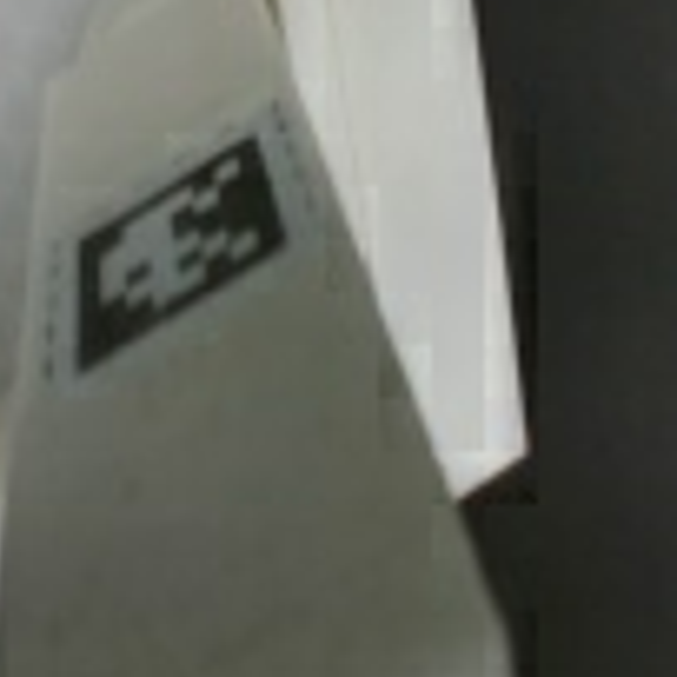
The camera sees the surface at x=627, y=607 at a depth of 22.7 centimeters.
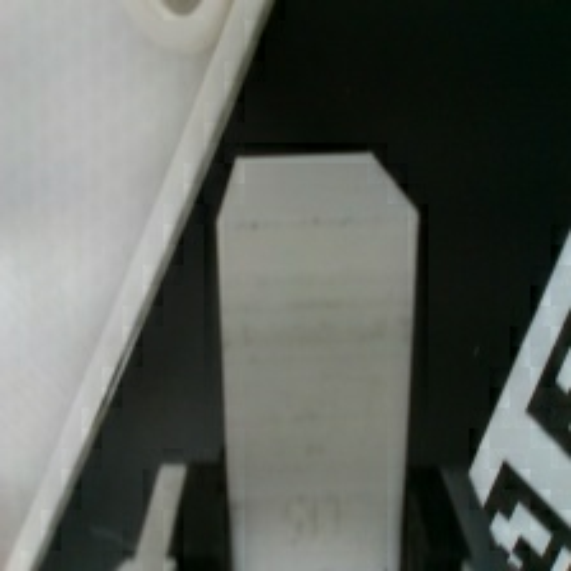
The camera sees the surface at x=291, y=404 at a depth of 7.6 centimeters.
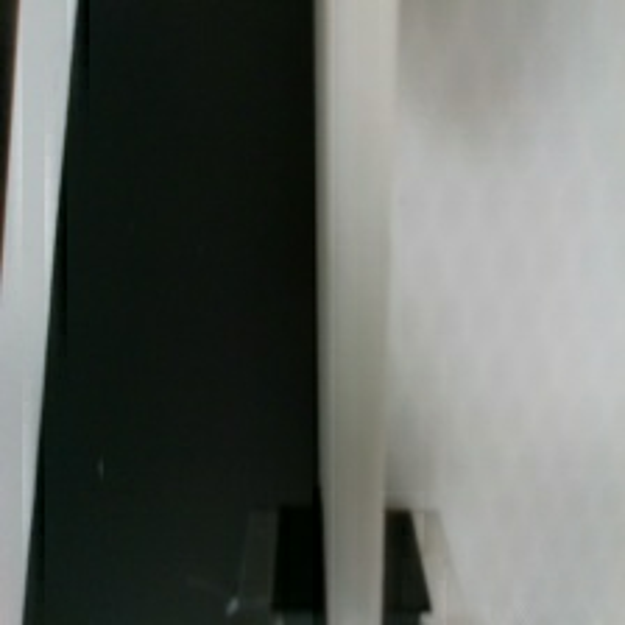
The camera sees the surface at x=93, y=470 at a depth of 10.7 centimeters.
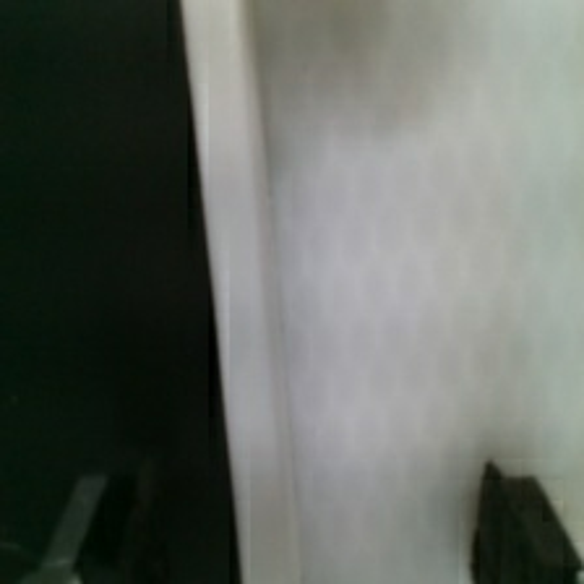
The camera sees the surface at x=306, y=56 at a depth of 8.0 centimeters.
